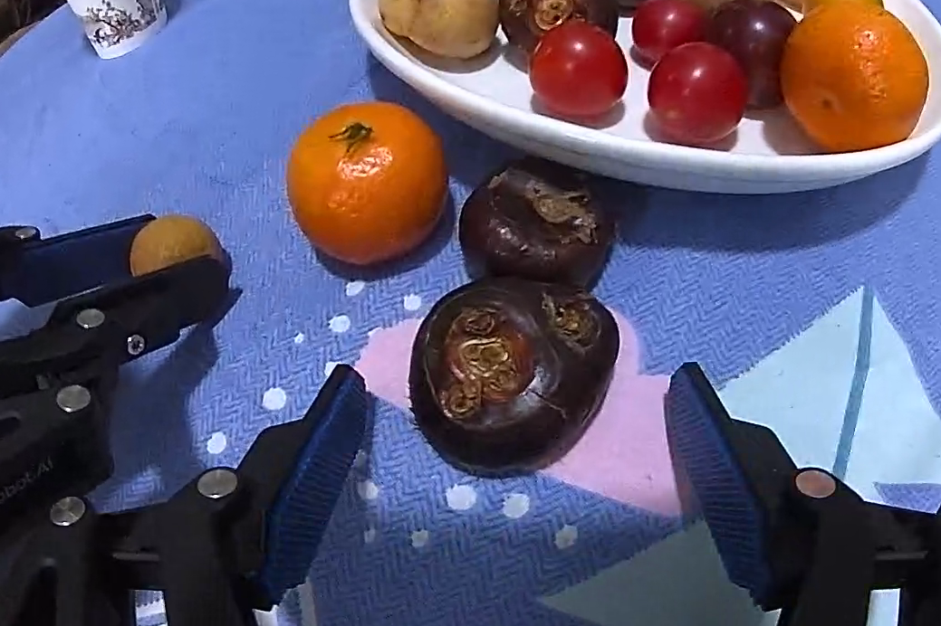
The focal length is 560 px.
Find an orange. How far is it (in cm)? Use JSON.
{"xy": [368, 171], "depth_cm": 13.2}
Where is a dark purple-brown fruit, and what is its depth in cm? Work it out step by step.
Location: (513, 363)
Edges: (499, 475), (524, 280)
Apparent size = √((524 - 499)² + (475 - 280)²) = 197 px
Actual size ≈ 4.3 cm
Distance from the camera = focal length × actual size / apparent size = 560 × 4.3 / 197 = 12.2 cm
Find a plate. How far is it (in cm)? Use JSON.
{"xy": [639, 158], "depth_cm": 12.9}
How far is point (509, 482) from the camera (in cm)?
11.6
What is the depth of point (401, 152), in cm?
13.6
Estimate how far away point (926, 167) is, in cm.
17.8
